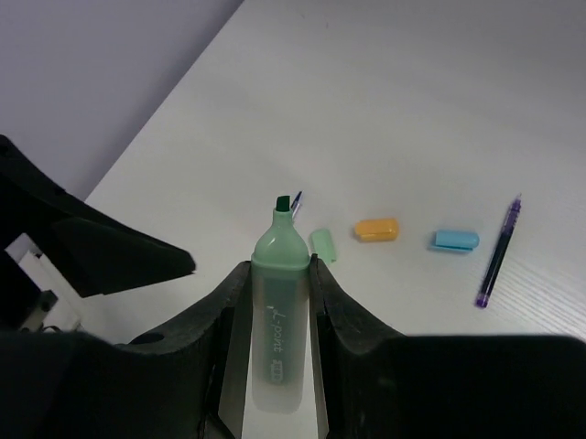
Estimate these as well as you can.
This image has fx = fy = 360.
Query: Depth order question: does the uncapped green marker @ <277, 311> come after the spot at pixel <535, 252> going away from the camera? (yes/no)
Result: no
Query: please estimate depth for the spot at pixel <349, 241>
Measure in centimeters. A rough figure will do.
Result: Roughly 41 cm.
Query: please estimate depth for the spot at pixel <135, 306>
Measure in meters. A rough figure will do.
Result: Somewhere near 0.48 m.
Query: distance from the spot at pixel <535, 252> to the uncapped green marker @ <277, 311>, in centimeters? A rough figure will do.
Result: Roughly 31 cm in a straight line.
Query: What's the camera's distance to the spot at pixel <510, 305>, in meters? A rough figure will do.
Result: Estimated at 0.33 m.
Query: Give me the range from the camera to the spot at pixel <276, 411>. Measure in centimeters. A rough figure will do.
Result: 17 cm, roughly.
